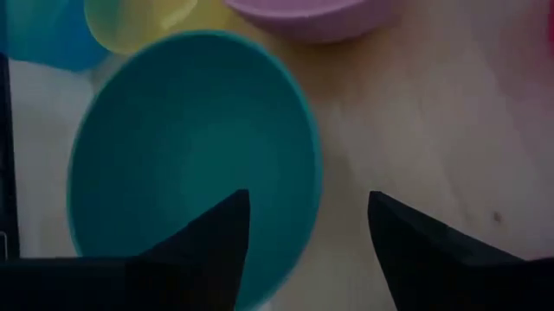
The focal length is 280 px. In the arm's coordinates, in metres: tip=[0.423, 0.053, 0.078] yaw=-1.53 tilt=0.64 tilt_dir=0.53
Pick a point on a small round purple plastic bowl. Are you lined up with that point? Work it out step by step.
Small round purple plastic bowl: at (308, 21)
Where the gripper would land, going straight down: (335, 207)
Gap right in the picture ≈ 0.001 m
Gap up in the picture ≈ 0.086 m
Picture right, in the arm's axes = (cos(yaw), sin(yaw)) = (cos(-1.53), sin(-1.53)) = (0.041, -0.999)
Picture up, in the arm's axes = (-sin(yaw), cos(yaw)) = (0.999, 0.041)
Move = gap right × picture right + gap up × picture up = 0.001 × (0.041, -0.999) + 0.086 × (0.999, 0.041) = (0.086, 0.003) m
New position = tip + move = (0.423, 0.053) + (0.086, 0.003) = (0.509, 0.056) m
Distance to move = √(0.086² + 0.003²) = 0.086 m
Lined up (within 0.02 m)? 0.086 ≥ 0.02, so no
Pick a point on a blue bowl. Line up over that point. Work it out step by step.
Blue bowl: at (199, 130)
Where the gripper would land, going straight down: (335, 207)
Gap right in the picture ≈ -0.089 m
Gap up in the picture ≈ 0.054 m
Picture right, in the arm's axes = (cos(yaw), sin(yaw)) = (cos(-1.53), sin(-1.53)) = (0.041, -0.999)
Picture up, in the arm's axes = (-sin(yaw), cos(yaw)) = (0.999, 0.041)
Move = gap right × picture right + gap up × picture up = -0.089 × (0.041, -0.999) + 0.054 × (0.999, 0.041) = (0.050, 0.091) m
New position = tip + move = (0.423, 0.053) + (0.050, 0.091) = (0.473, 0.144) m
Distance to move = √(0.050² + 0.091²) = 0.104 m
Lined up before moving (within 0.02 m)? 0.104 ≥ 0.02, so no
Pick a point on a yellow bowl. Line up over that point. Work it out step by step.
Yellow bowl: at (130, 22)
Where the gripper would land, going straight down: (335, 207)
Gap right in the picture ≈ -0.186 m
Gap up in the picture ≈ 0.175 m
Picture right, in the arm's axes = (cos(yaw), sin(yaw)) = (cos(-1.53), sin(-1.53)) = (0.041, -0.999)
Picture up, in the arm's axes = (-sin(yaw), cos(yaw)) = (0.999, 0.041)
Move = gap right × picture right + gap up × picture up = -0.186 × (0.041, -0.999) + 0.175 × (0.999, 0.041) = (0.167, 0.193) m
New position = tip + move = (0.423, 0.053) + (0.167, 0.193) = (0.590, 0.246) m
Distance to move = √(0.167² + 0.193²) = 0.255 m
Lined up before moving (within 0.02 m)? 0.255 ≥ 0.02, so no
